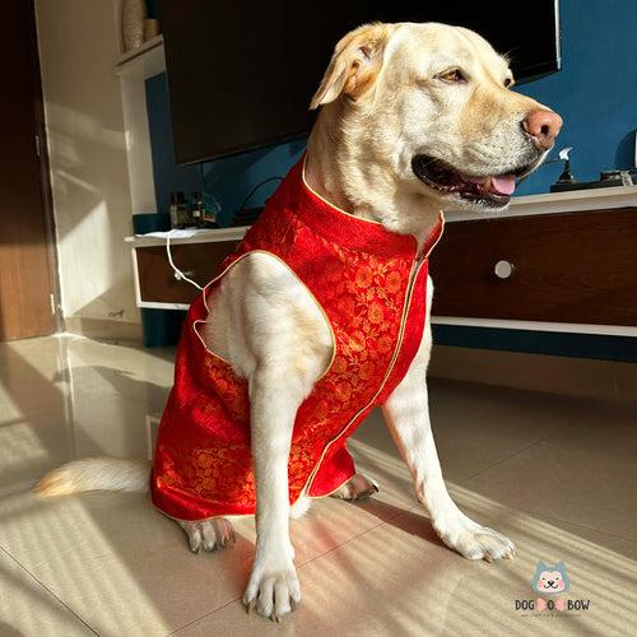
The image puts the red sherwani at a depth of 1.15 metres.
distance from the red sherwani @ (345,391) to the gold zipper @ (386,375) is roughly 0.06 metres
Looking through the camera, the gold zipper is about 1.16 metres away.
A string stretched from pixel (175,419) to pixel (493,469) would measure 0.52 metres.
